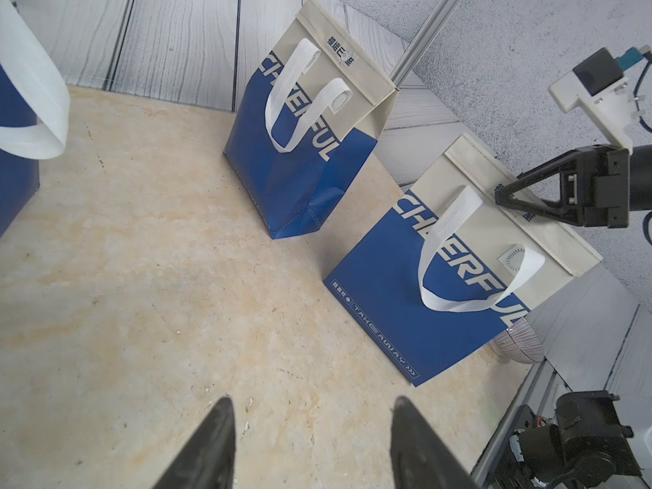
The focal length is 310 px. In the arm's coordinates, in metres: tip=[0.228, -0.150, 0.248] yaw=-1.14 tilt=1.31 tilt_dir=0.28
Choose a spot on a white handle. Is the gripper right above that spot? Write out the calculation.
White handle: at (465, 203)
Spot straight below the gripper: below the image
Error right in the image ≈ 0.222 m
Error up in the image ≈ 0.246 m
Image right, in the arm's axes = (cos(yaw), sin(yaw)) = (cos(-1.14), sin(-1.14)) = (0.418, -0.909)
Image up, in the arm's axes = (-sin(yaw), cos(yaw)) = (0.909, 0.418)
Move = error right × image right + error up × image up = 0.222 × (0.418, -0.909) + 0.246 × (0.909, 0.418) = (0.316, -0.099) m
Target = tip + move = (0.228, -0.150) + (0.316, -0.099) = (0.544, -0.249) m
Distance to move = √(0.316² + (-0.099)²) = 0.331 m
Lined up (within 0.02 m)? 0.331 ≥ 0.02, so no
